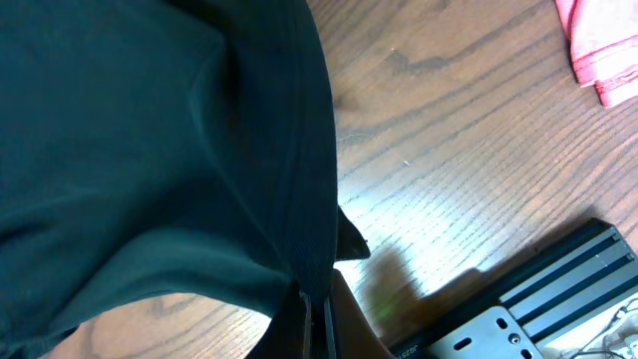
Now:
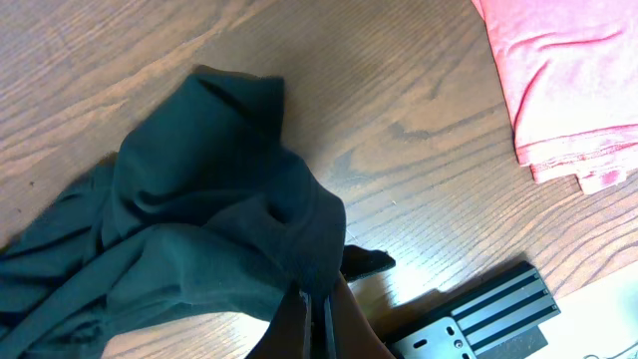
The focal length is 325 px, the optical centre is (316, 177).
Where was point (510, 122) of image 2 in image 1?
[562, 24]
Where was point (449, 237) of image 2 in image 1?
[486, 200]
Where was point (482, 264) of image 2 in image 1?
[535, 229]
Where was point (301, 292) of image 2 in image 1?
on the gripper
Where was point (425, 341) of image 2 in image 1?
[469, 340]
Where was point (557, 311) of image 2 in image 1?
out of view
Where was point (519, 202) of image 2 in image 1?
[581, 139]
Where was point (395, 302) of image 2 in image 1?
[423, 292]
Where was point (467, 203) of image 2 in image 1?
[506, 151]
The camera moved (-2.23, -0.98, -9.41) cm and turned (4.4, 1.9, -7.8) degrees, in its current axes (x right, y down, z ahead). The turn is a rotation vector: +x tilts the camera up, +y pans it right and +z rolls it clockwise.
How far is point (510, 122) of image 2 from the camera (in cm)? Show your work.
Match in image 1: (562, 24)
Lens distortion: small
Without the rotation = (562, 24) rotated by (-4.4, -1.9, 7.8) degrees = (555, 88)
Disparity in x = 555 - 510 = 45 px
Pixels from centre = 555 - 316 = 239 px
Depth = (focal length * move right - pixels from centre * move ahead) / disparity = (325 * (-2.23) - 239 * (-9.41)) / 45 = (-724.75 - (-2248.99)) / 45 = 1524.24 / 45 = 33.9 cm
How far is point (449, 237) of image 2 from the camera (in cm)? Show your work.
Match in image 1: (486, 200)
Lens distortion: small
Without the rotation = (486, 200) rotated by (-4.4, -1.9, 7.8) degrees = (468, 247)
Disparity in x = 468 - 449 = 19 px
Pixels from centre = 468 - 316 = 152 px
Depth = (focal length * move right - pixels from centre * move ahead) / disparity = (325 * (-2.23) - 152 * (-9.41)) / 19 = (-724.75 - (-1430.32)) / 19 = 705.57 / 19 = 37.1 cm
